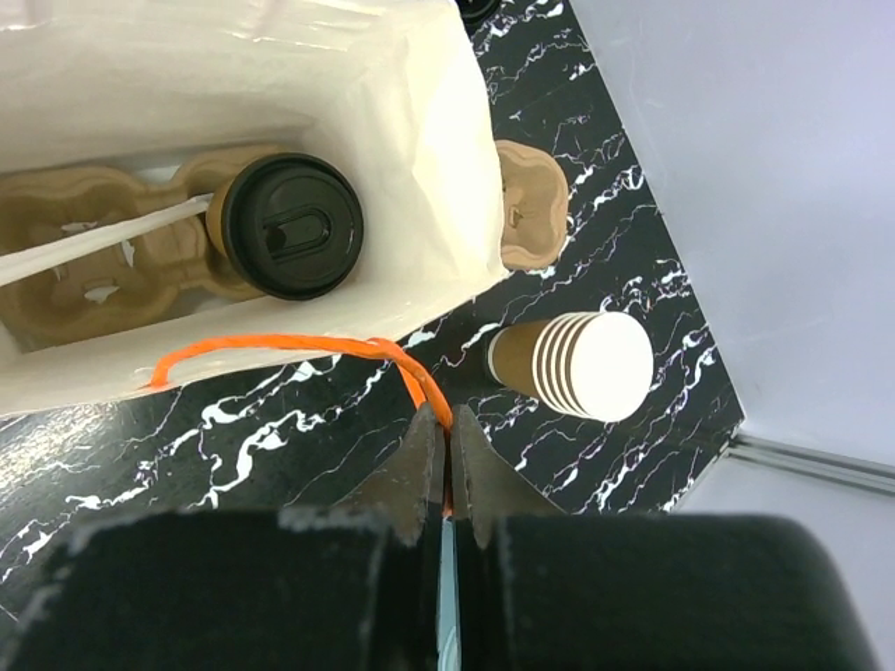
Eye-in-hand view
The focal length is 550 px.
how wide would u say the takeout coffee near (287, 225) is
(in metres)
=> roughly 0.086 metres
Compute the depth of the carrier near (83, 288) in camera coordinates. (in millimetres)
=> Its depth is about 349 millimetres.
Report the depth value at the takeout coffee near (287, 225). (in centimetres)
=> That's 32.3 centimetres.
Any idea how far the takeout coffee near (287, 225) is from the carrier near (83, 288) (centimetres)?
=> roughly 14.6 centimetres
